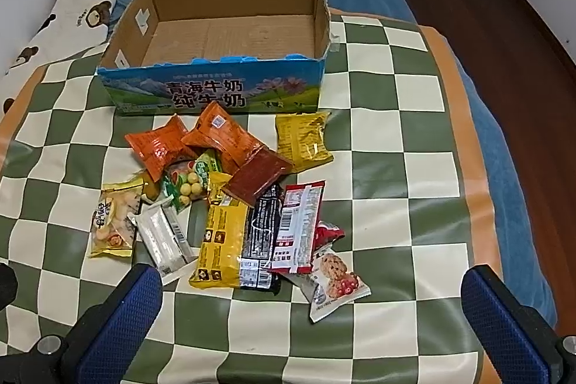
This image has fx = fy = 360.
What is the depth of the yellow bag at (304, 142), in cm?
52.0
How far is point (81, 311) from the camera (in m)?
0.409
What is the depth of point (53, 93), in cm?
55.7
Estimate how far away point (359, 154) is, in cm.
51.2
